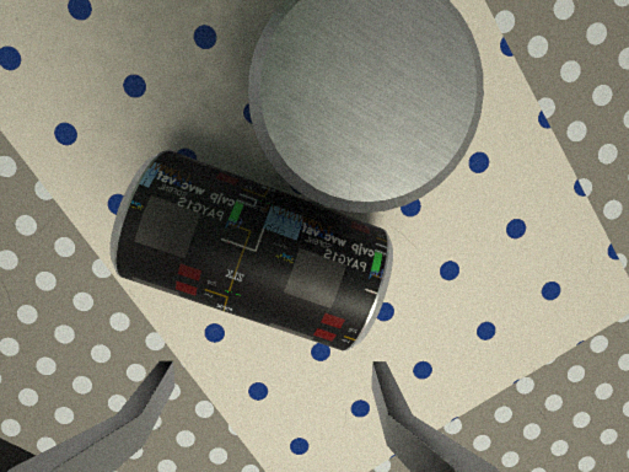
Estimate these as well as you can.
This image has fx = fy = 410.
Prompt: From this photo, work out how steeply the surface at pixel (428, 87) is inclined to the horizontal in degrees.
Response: 0°.

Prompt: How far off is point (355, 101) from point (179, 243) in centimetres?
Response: 9.6 cm.

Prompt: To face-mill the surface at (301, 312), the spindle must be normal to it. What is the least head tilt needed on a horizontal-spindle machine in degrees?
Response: 67°.

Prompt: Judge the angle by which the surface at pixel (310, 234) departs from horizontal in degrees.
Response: 41°.

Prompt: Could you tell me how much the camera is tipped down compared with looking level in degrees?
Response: 80°.

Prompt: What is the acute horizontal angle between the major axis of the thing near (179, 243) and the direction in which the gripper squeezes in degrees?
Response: 20°.

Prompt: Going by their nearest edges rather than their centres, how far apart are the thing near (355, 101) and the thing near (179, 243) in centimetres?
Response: 0.6 cm.

